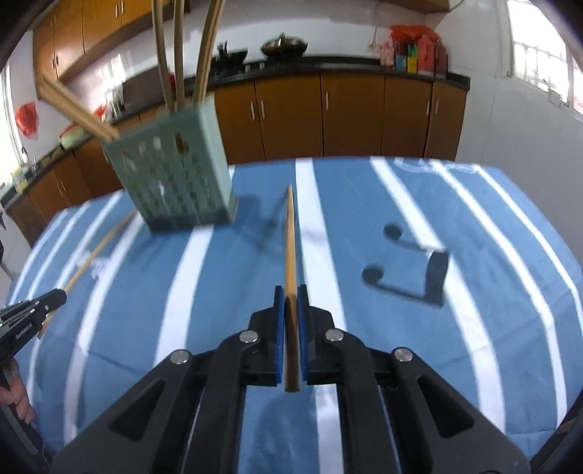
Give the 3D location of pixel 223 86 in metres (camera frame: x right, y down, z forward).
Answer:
(-0.380, -0.857, 1.017)

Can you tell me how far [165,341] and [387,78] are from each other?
5.097 feet

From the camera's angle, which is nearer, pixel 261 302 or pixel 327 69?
pixel 261 302

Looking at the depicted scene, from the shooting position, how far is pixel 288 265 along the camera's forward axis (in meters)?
0.14

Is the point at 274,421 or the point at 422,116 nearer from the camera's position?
the point at 274,421

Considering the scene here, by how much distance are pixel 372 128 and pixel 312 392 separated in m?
1.50

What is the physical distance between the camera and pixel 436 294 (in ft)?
0.55

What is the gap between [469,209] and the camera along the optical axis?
9.95 inches

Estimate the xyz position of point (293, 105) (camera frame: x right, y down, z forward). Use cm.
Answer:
(1.4, -77.6, 114.7)

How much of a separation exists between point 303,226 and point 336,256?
5.6 cm

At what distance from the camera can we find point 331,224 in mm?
249

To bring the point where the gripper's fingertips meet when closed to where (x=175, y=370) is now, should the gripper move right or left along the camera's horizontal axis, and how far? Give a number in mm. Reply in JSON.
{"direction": "left", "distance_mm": 39}

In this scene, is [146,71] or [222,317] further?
[146,71]

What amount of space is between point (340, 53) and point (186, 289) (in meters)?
1.96

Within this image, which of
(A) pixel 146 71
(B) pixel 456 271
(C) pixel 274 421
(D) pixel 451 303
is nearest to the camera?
(C) pixel 274 421

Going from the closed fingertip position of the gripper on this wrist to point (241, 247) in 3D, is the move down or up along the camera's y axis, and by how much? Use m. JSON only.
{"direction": "up", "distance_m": 0.027}

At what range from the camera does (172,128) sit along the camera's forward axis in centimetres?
17.2

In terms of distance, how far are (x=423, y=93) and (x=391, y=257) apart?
153.3cm

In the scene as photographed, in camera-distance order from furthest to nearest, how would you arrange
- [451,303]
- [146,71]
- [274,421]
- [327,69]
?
[146,71], [327,69], [451,303], [274,421]

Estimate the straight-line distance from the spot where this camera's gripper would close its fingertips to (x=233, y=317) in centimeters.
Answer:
7.4

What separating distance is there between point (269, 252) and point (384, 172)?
0.24m

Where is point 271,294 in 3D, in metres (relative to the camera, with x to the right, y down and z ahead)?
(-0.017, 0.049, 0.190)

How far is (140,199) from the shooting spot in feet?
0.75

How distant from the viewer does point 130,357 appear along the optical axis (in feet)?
0.47

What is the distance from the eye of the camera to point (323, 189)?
0.992 feet

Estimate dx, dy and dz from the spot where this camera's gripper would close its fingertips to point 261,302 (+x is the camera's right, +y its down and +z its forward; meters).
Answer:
(-0.026, 0.018, 0.056)

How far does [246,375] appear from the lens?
65mm
